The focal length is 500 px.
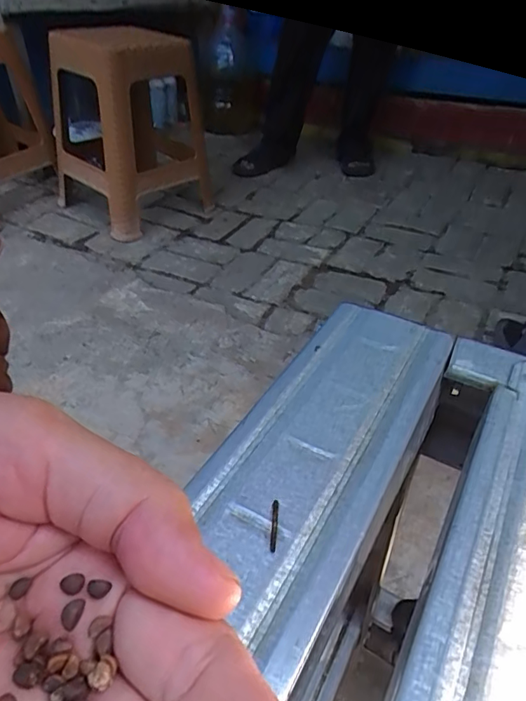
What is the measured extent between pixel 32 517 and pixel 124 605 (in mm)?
27

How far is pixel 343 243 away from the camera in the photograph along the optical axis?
1.473 m

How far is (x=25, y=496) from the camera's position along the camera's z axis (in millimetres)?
103

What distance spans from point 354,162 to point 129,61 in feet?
3.294

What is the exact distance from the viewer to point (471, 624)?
173mm

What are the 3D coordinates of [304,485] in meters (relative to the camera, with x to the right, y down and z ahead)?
(0.018, 0.058, 0.213)

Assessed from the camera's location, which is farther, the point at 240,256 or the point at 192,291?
the point at 240,256

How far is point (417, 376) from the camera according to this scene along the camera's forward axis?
10.62 inches

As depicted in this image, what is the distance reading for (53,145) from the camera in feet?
4.740

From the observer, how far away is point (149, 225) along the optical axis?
1.476m

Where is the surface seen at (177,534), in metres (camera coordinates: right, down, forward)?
(-0.017, 0.038, 0.102)

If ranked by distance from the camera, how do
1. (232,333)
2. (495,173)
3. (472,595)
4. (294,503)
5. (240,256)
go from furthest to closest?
(495,173) > (240,256) > (232,333) > (294,503) > (472,595)

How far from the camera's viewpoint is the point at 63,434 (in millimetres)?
108

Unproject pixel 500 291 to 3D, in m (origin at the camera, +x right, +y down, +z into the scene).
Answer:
(0.595, -0.147, 1.247)

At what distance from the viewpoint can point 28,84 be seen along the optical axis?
1455 millimetres

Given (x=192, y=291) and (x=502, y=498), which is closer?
(x=502, y=498)

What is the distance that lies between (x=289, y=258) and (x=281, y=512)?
3.943ft

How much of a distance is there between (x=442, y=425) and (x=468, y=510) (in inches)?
5.46

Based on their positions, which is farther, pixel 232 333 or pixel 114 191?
pixel 114 191

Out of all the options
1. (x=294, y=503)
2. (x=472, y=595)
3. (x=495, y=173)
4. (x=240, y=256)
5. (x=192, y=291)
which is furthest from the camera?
(x=495, y=173)

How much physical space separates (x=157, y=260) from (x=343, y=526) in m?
1.249

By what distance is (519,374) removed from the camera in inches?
10.63

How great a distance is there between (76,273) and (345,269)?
2.343 ft
